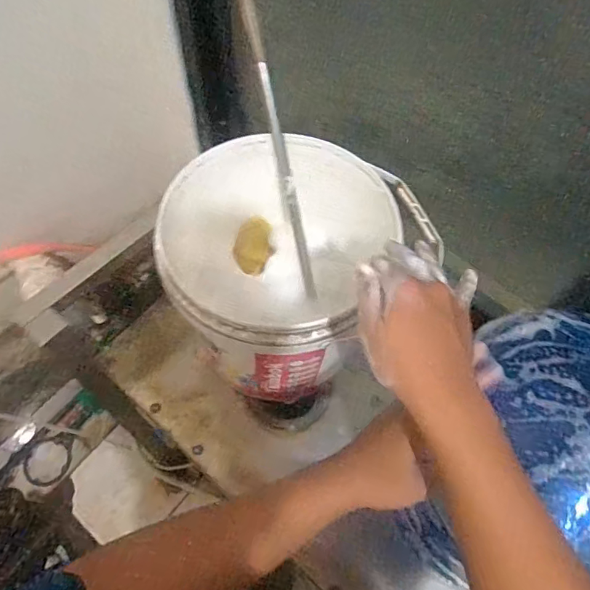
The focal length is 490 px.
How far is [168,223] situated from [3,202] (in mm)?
558

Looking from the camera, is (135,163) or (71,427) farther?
(71,427)

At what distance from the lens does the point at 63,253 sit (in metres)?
1.10

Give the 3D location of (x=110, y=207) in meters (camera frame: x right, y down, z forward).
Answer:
(-0.434, -0.210, 1.159)

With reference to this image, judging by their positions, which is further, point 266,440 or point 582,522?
point 266,440

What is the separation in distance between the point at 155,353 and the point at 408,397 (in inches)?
23.06

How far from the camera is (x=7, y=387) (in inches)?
47.19

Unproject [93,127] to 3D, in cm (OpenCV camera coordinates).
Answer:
(-43.5, -36.3, 105.2)

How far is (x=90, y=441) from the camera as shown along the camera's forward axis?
145.6 centimetres

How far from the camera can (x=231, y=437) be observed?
0.79m

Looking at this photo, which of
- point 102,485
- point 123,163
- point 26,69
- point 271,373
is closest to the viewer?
point 271,373

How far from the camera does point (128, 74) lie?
1.03m

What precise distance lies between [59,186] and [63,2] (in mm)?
372

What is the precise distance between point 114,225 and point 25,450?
0.72 m

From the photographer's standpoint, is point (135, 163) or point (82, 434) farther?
point (82, 434)

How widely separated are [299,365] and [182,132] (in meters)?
0.73

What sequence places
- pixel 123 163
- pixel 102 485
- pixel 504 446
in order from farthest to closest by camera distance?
pixel 102 485 → pixel 123 163 → pixel 504 446

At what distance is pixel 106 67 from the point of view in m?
0.99

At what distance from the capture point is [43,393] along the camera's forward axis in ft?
4.41

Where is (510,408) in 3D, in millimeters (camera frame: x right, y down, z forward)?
(187, 97, 431)

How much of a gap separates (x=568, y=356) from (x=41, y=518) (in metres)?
1.53

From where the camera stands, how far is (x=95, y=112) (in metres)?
1.04

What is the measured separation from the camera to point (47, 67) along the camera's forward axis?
926mm
